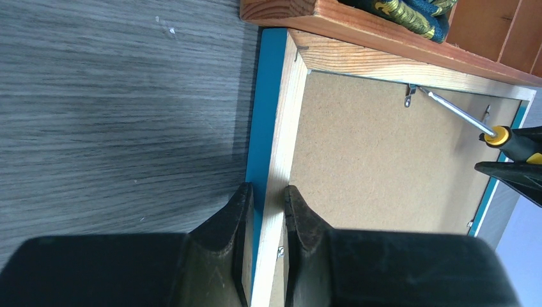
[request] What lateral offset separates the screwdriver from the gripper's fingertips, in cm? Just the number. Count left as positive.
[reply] -23.4
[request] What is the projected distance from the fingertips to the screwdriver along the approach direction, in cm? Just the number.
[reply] 8.5
